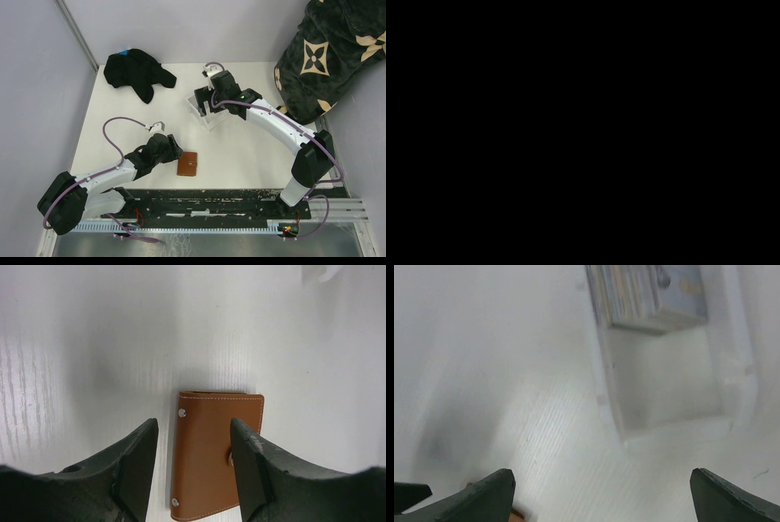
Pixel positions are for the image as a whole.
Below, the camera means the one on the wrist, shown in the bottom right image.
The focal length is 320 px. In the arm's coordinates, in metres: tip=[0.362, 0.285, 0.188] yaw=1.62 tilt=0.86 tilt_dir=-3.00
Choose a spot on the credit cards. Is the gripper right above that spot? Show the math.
Credit cards: pixel (647, 291)
Going straight down, the gripper lands at: (621, 449)
Offset right in the image ≈ 0.024 m
Offset up in the image ≈ 0.126 m
Image right, in the arm's axes = (cos(yaw), sin(yaw)) = (cos(1.62), sin(1.62)) = (-0.049, 0.999)
Image up, in the arm's axes = (-sin(yaw), cos(yaw)) = (-0.999, -0.049)
Move = offset right × image right + offset up × image up = 0.024 × (-0.049, 0.999) + 0.126 × (-0.999, -0.049) = (-0.127, 0.018) m
Target = tip + move = (0.362, 0.285) + (-0.127, 0.018) = (0.235, 0.303) m
Length of the move = √((-0.127)² + 0.018²) = 0.128 m
Lined up (within 0.02 m)? 0.128 ≥ 0.02, so no
